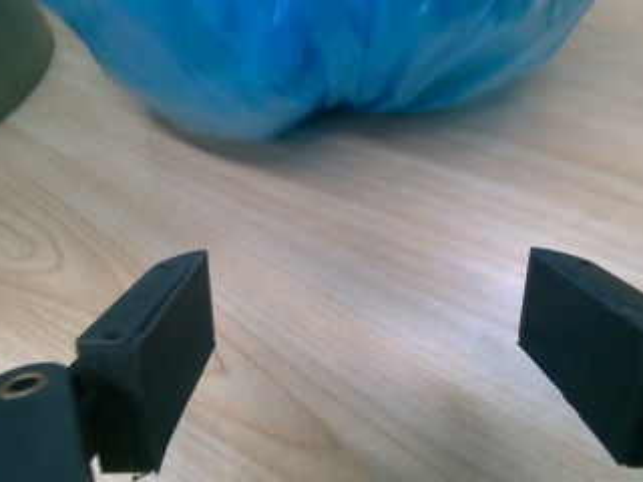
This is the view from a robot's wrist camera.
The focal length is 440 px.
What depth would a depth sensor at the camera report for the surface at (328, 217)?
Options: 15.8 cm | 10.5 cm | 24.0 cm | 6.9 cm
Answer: 15.8 cm
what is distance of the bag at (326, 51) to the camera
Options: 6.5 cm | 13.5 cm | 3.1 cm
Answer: 13.5 cm
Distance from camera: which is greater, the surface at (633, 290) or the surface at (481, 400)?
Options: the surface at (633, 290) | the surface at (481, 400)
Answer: the surface at (481, 400)
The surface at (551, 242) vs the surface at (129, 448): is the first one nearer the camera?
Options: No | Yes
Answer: No
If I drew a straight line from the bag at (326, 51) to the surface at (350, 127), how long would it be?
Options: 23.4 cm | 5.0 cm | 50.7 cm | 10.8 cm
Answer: 5.0 cm
